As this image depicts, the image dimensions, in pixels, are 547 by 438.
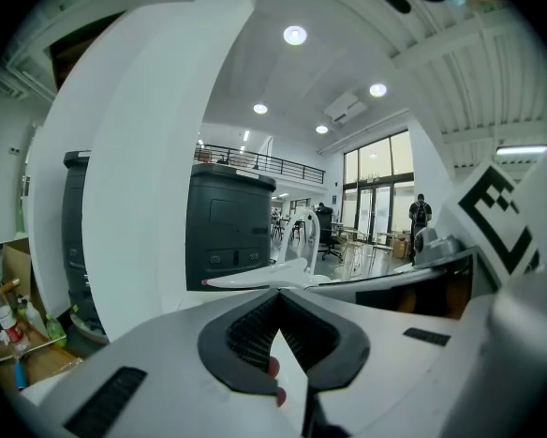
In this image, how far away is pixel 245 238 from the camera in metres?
0.779

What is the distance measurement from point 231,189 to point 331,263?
2.423 m

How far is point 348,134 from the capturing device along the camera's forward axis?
4.836m

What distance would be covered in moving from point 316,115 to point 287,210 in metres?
4.032

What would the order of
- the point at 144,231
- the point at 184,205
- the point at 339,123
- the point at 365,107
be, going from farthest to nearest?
1. the point at 339,123
2. the point at 365,107
3. the point at 184,205
4. the point at 144,231

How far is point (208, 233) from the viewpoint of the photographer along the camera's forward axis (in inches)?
25.97

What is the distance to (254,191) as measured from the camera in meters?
0.793

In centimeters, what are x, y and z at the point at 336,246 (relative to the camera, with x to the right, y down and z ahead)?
(141.6, 60.8, 296.2)

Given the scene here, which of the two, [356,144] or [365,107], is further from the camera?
[356,144]

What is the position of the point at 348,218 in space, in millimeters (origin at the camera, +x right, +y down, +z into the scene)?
(3196, -47, 5550)

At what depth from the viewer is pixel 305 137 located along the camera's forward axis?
19.179ft

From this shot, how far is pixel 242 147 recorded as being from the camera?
226.29 inches

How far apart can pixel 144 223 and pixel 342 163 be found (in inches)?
283.59

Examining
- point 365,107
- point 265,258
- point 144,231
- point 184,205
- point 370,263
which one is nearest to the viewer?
point 144,231

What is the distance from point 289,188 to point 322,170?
2.002 m

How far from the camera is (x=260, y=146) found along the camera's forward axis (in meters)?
5.915

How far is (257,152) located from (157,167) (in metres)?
6.487

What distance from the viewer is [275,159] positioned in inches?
231.08

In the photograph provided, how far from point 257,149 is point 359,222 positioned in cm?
537.0

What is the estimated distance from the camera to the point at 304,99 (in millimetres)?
3956

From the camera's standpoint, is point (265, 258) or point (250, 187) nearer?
point (250, 187)

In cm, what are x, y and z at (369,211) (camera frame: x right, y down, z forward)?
(368.2, -29.9, 478.9)

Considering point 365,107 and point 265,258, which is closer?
point 265,258
